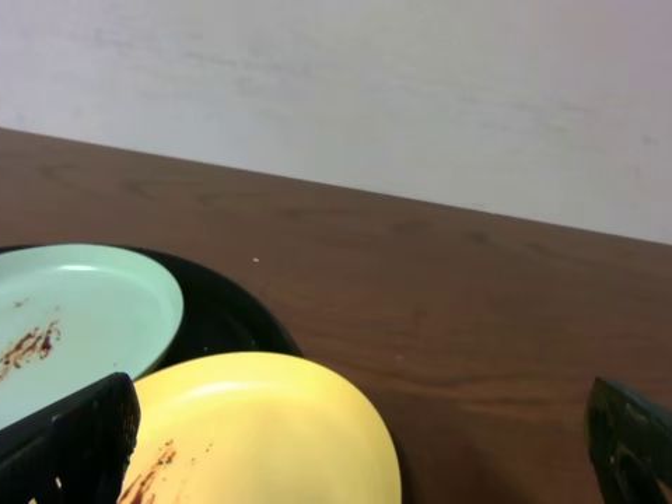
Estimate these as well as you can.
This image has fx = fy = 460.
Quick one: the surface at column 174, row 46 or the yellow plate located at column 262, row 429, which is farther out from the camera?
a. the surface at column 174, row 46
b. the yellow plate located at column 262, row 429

a. the surface at column 174, row 46

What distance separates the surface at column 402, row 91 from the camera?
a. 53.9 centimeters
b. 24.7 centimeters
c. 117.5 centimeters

a. 53.9 centimeters

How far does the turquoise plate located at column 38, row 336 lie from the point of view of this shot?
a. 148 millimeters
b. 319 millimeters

b. 319 millimeters

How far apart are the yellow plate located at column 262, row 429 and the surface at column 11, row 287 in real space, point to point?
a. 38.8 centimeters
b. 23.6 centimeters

b. 23.6 centimeters

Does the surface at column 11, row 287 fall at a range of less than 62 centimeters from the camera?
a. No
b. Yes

b. Yes

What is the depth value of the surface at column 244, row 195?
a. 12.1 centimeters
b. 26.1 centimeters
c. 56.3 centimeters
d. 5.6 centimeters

c. 56.3 centimeters

